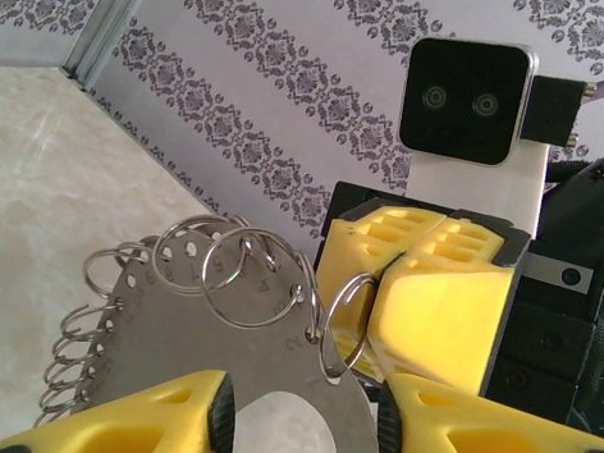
What depth does the camera see the spot at 166,396 at, in cm? -> 8.1
how far apart the spot at 316,31 and the spot at 534,138
Give it in cm. -> 55.9
How far off is the spot at 28,183 from whoever took this picture, in cm? -> 49.6
What's the depth to the spot at 163,186, in cm? -> 65.8
What's the distance from my viewpoint to the spot at 534,191, in cm? -> 18.0
Okay, the spot at 316,31 versus the spot at 507,198: which one's closer to the camera? -> spot at 507,198
What depth does the camera see the spot at 534,138 at, in cm? -> 17.5
Give me the direct distance from the spot at 163,186 to the spot at 28,183. Give it in cm. -> 18.5
